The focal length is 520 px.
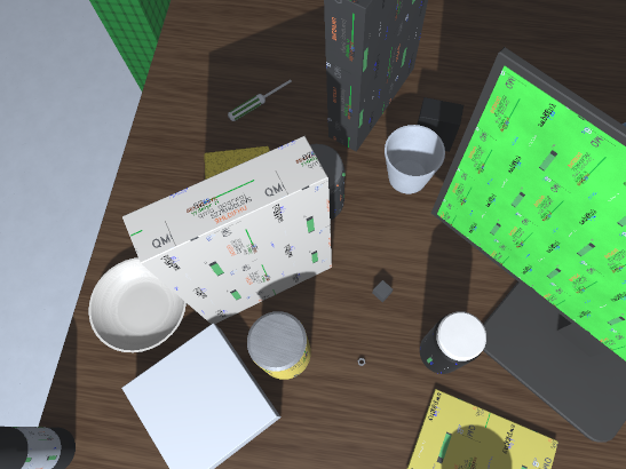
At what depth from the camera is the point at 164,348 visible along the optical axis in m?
0.754

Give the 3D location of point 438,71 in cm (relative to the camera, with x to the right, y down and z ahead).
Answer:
(21.8, -28.2, 90.5)

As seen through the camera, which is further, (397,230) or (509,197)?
(397,230)

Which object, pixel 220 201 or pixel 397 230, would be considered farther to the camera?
pixel 397 230

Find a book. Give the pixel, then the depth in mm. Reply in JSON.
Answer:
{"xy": [483, 459], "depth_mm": 671}

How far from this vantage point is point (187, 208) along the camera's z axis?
1.661 ft

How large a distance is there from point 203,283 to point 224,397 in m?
0.173

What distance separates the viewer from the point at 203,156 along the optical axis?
86.5 centimetres

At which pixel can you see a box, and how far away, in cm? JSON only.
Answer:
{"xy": [370, 47], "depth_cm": 64.9}

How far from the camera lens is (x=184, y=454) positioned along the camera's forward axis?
25.74 inches

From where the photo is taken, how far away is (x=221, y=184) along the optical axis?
1.686ft

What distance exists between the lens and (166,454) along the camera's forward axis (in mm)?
655

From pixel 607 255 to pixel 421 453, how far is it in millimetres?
351

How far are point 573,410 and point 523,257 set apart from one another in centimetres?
23.8

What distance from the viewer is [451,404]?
2.288 feet

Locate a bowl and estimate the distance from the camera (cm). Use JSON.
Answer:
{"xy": [134, 308], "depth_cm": 77.3}

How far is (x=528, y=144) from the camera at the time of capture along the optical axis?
472mm

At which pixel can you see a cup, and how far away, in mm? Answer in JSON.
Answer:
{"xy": [413, 157], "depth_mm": 833}

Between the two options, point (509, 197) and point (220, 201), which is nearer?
point (220, 201)

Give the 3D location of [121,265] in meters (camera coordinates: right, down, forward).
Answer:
(-0.281, 0.046, 0.776)

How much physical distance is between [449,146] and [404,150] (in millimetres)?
76
